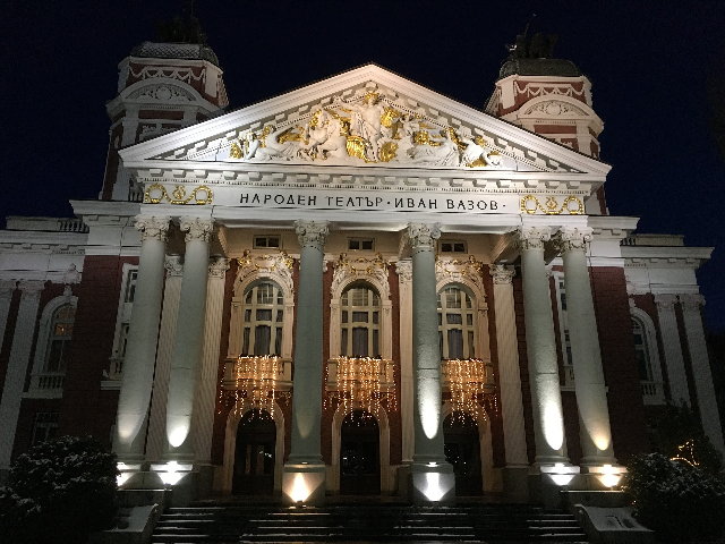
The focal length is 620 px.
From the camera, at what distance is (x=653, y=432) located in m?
28.1

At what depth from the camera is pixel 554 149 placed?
77.3ft

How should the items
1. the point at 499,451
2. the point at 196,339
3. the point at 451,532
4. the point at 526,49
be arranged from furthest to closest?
the point at 526,49
the point at 499,451
the point at 196,339
the point at 451,532

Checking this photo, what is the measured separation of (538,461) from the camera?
21.1 meters

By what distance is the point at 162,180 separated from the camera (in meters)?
22.8

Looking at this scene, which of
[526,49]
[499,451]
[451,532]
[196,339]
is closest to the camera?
[451,532]

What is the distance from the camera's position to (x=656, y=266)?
103 ft

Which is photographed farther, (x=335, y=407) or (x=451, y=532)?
(x=335, y=407)

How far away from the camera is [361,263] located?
27812mm

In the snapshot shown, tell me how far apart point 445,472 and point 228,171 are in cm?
1301

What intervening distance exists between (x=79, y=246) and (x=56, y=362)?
5.54 metres

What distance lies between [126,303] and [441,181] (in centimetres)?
1447

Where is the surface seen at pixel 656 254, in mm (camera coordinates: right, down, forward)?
(14910, -891, 31500)

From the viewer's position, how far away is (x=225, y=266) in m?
26.9

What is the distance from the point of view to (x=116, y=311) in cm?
2661

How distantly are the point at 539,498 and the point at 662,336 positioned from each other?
14203 mm

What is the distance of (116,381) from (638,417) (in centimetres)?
2186

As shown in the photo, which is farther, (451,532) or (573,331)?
(573,331)

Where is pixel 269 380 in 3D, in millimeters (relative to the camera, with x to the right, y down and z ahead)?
(-3882, 4494, 25797)

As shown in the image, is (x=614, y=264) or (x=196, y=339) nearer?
(x=196, y=339)

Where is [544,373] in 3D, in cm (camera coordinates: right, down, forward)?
(638, 356, 2180)

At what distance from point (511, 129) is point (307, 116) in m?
7.79

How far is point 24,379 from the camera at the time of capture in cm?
2805
